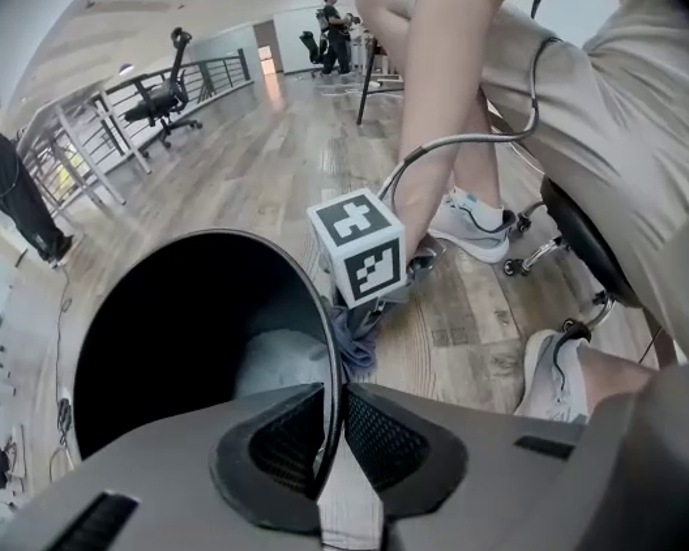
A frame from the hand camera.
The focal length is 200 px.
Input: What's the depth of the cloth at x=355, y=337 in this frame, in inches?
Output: 10.9
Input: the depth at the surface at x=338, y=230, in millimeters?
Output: 155
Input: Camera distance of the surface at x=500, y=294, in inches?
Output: 14.7
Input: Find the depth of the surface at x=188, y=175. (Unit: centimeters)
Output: 76.8
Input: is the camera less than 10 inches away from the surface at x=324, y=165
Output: no
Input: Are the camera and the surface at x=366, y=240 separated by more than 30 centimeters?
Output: no
